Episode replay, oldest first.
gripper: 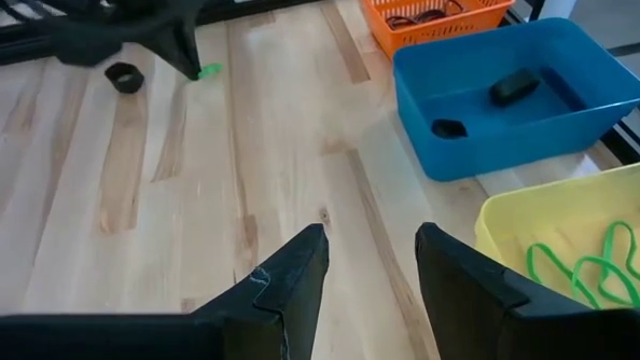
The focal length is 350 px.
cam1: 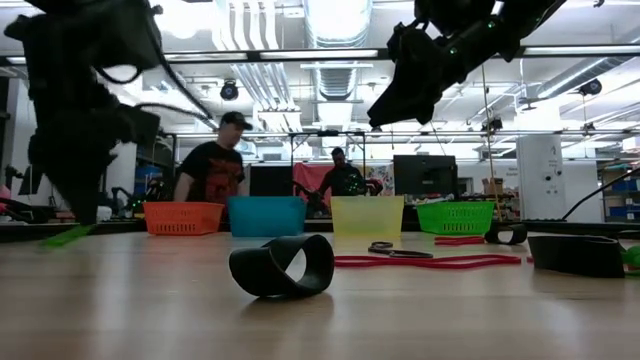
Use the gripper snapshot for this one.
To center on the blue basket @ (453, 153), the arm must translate right.
